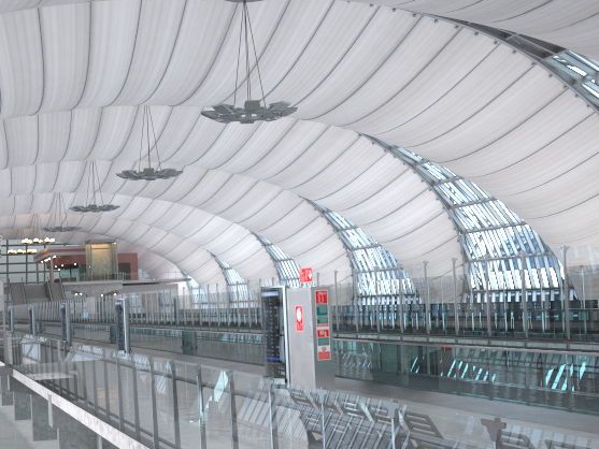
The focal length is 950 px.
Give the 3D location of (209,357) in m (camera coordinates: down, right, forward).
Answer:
(3.48, -2.36, 24.72)

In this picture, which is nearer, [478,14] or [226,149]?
[478,14]

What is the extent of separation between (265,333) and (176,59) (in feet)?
93.6

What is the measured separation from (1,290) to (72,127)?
3235 cm

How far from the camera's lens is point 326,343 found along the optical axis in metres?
15.1

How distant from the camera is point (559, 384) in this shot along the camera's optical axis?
37.6 ft

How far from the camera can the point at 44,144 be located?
60136 millimetres

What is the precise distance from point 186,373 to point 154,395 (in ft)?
4.78

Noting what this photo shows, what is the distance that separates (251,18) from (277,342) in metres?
27.8

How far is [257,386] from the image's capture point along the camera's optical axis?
727 centimetres

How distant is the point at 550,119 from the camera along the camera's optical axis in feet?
163

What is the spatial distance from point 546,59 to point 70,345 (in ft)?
115

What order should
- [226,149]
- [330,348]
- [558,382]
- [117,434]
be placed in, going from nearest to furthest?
[558,382], [117,434], [330,348], [226,149]

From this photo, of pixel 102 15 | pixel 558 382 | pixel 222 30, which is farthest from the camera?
pixel 222 30

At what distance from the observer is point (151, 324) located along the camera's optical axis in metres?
36.0

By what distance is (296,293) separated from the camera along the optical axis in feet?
51.4

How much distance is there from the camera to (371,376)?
16.0 meters

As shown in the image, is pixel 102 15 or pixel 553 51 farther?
pixel 553 51

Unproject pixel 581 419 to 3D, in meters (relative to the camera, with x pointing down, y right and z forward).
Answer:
(2.21, 3.17, 10.95)

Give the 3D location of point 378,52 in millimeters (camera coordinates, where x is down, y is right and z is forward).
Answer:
(-7961, 3578, 45450)

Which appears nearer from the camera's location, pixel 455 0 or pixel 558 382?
pixel 558 382

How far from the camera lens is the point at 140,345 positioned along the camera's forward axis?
106 feet

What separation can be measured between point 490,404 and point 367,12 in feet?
107
